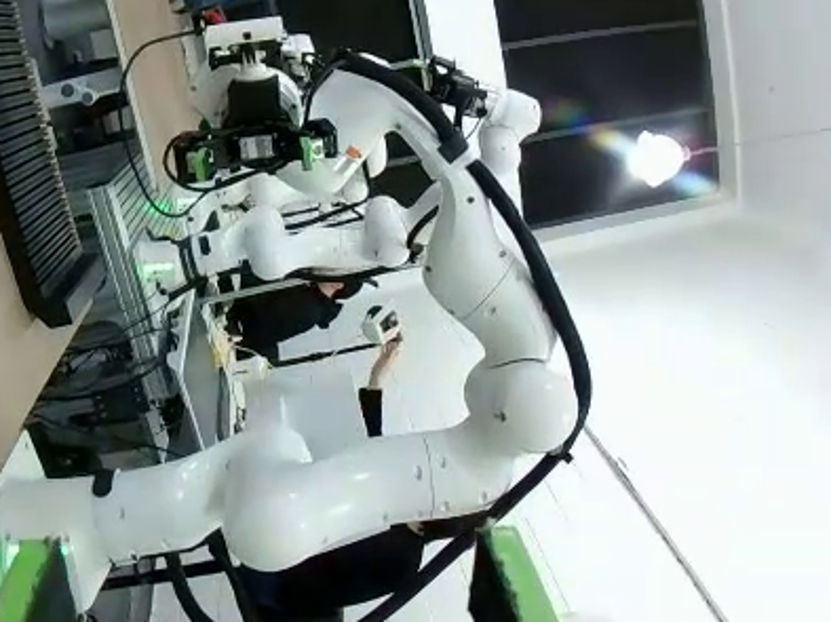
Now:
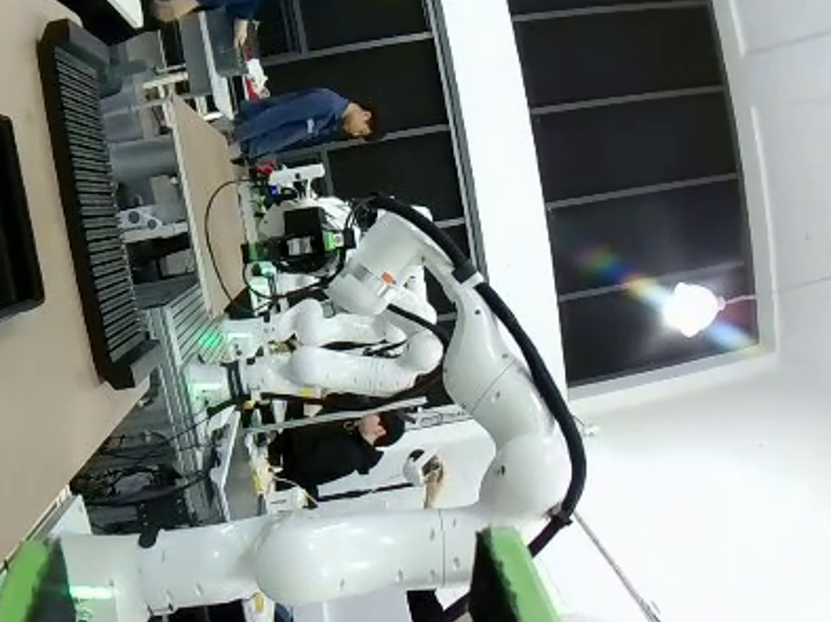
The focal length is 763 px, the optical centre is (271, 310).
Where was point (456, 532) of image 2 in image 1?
[446, 474]
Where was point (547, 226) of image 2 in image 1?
[504, 67]
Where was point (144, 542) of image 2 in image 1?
[99, 490]
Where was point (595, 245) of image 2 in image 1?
[554, 87]
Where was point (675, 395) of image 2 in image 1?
[637, 242]
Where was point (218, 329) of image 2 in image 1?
[167, 197]
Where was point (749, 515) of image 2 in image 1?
[715, 370]
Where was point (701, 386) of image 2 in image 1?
[662, 234]
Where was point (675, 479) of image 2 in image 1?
[639, 330]
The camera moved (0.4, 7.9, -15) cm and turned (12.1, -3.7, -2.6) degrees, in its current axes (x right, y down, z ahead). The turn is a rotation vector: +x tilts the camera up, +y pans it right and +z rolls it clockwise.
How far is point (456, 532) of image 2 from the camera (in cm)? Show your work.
In image 1: (446, 474)
Lens distortion: too large to triangulate
Depth: about 94.1 cm
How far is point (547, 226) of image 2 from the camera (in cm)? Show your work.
In image 1: (504, 67)
Lens distortion: too large to triangulate
Depth: about 553.6 cm
